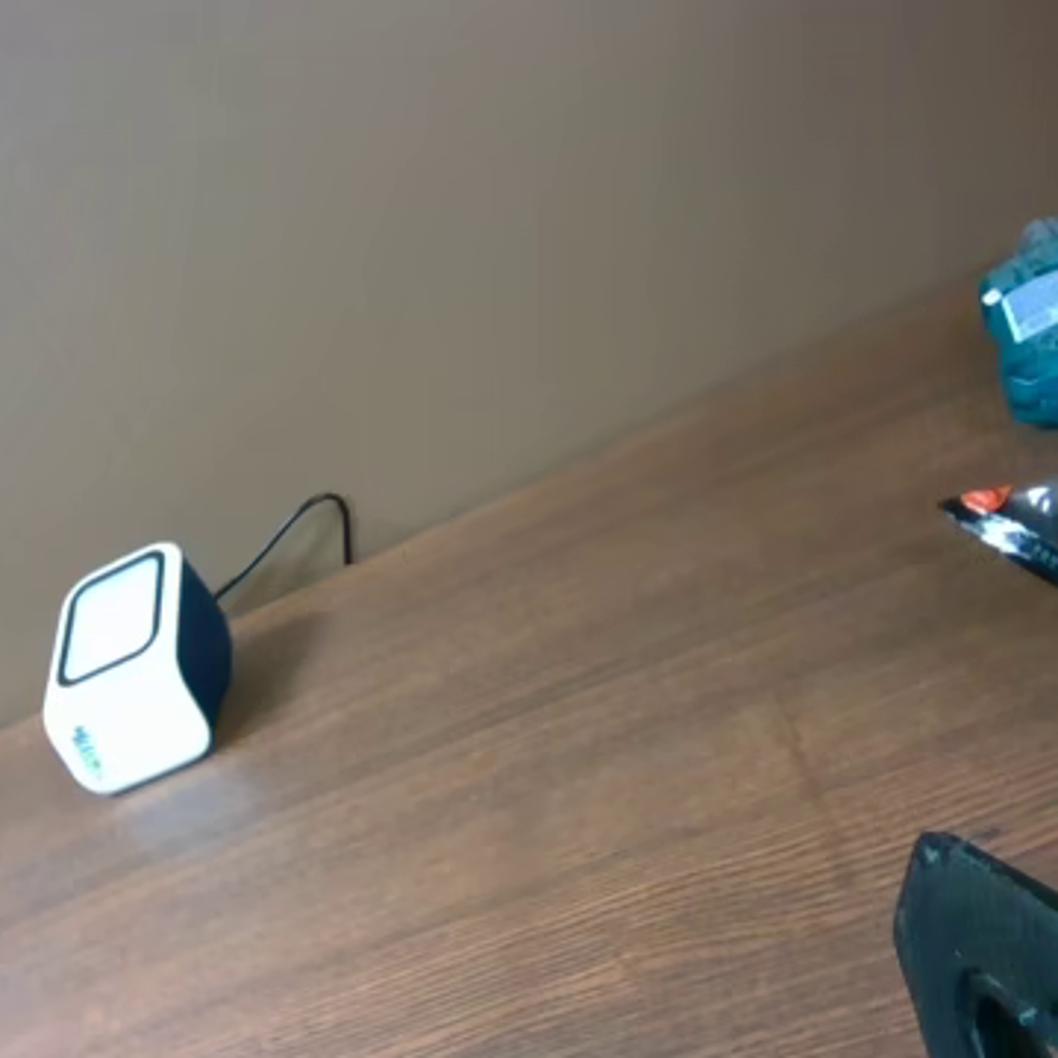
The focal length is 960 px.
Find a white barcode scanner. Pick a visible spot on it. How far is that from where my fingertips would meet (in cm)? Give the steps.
Where the fingertips would meet: pixel (438, 877), depth ≈ 9.5 cm
White barcode scanner: pixel (145, 645), depth ≈ 52.6 cm
Ahead = object depth − fingertip depth = 52.6 − 9.5 = 43.1 cm
Right of the fingertips ≈ -16.3 cm
Down from the fingertips ≈ 3.0 cm
Straight-line distance = √(ahead² + right² + down²) = √(43.1² + (-16.3)² + 3.0²) = 46.2 cm
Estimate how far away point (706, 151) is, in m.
0.56
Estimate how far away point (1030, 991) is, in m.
0.07
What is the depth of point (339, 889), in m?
0.39
